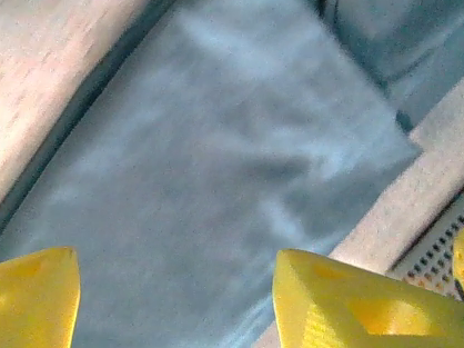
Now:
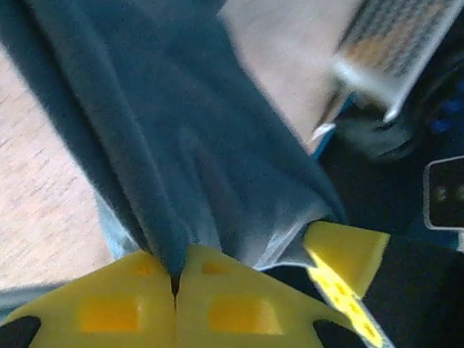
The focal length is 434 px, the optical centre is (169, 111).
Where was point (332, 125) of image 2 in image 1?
hidden
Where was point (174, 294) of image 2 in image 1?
on the gripper
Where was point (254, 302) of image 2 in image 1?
on the gripper
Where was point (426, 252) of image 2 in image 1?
moved
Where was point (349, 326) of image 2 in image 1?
on the gripper
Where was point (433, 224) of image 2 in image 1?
out of view
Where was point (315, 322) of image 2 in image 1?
on the gripper
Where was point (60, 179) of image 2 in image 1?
out of view
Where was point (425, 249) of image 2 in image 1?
moved
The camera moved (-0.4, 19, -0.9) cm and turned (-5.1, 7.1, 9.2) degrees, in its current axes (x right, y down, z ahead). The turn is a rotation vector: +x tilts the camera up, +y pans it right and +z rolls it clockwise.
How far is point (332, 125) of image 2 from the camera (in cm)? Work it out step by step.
Same point in image 1: hidden, so can't triangulate
Depth by eye ≈ 64.5 cm
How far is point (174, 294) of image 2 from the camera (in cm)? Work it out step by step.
Same point in image 1: it moves with the camera, so can't triangulate
Depth by eye ≈ 7.3 cm
